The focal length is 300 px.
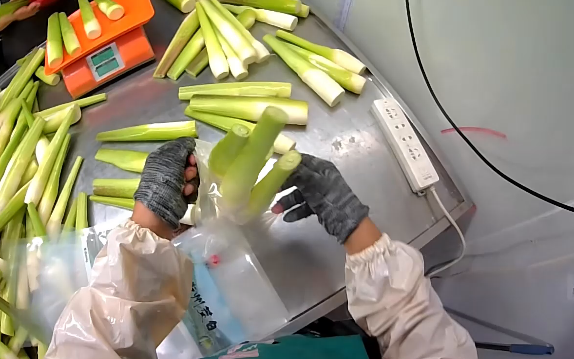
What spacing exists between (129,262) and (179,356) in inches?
10.85

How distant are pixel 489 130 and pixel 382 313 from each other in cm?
39.9

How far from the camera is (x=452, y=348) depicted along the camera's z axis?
266 millimetres

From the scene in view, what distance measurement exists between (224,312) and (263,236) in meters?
0.152

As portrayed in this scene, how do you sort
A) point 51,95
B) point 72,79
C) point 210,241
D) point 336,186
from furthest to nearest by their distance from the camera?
point 51,95 > point 72,79 > point 210,241 > point 336,186

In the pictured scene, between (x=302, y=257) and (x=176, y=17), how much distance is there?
729 millimetres

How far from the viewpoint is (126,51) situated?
0.597 meters

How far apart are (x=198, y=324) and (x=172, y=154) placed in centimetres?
30.5

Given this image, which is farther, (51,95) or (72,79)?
(51,95)

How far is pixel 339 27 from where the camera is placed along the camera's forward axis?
0.754 m

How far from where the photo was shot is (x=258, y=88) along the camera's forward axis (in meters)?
0.593

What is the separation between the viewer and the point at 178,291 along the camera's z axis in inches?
12.98

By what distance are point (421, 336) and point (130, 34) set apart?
80.1 centimetres

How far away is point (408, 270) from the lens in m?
0.297

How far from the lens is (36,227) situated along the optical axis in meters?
0.446

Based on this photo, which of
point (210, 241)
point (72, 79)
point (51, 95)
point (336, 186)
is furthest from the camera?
point (51, 95)

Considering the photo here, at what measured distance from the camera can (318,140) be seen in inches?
23.76

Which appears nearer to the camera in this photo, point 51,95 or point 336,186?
point 336,186

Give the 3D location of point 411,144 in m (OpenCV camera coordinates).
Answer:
(0.256, -0.076, 0.576)

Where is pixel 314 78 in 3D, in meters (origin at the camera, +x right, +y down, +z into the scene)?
(0.061, -0.221, 0.625)

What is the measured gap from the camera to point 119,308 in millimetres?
247

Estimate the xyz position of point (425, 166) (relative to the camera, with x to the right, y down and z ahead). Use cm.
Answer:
(27.8, -3.1, 55.9)
